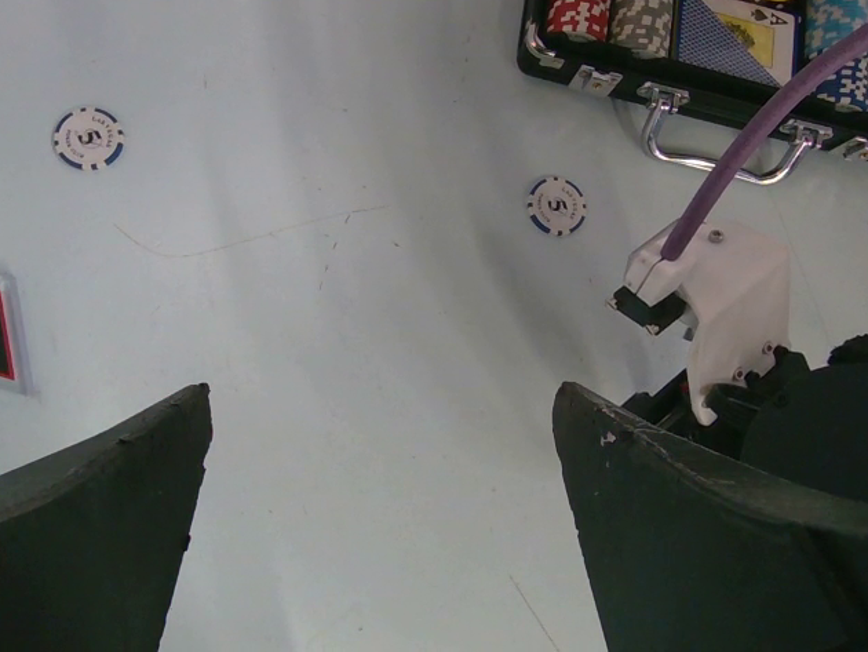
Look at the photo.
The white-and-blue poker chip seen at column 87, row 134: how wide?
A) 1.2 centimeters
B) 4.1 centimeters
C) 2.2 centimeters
B

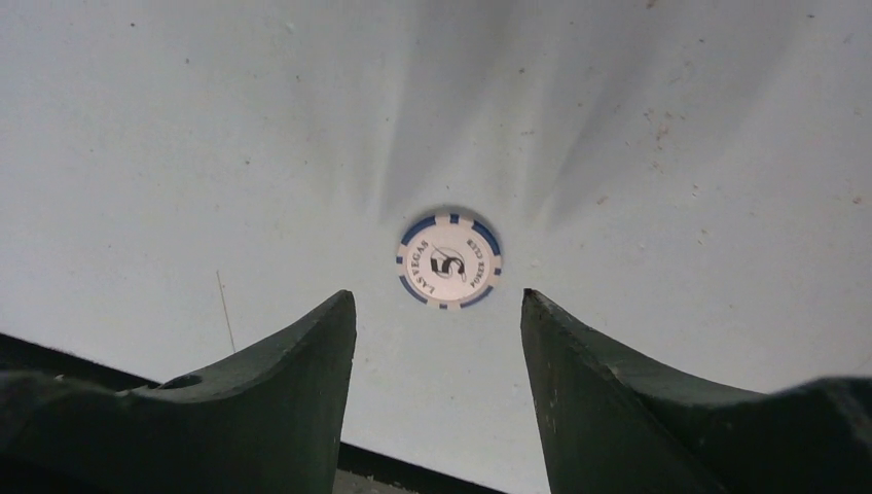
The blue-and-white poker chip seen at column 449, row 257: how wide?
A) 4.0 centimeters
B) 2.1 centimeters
A

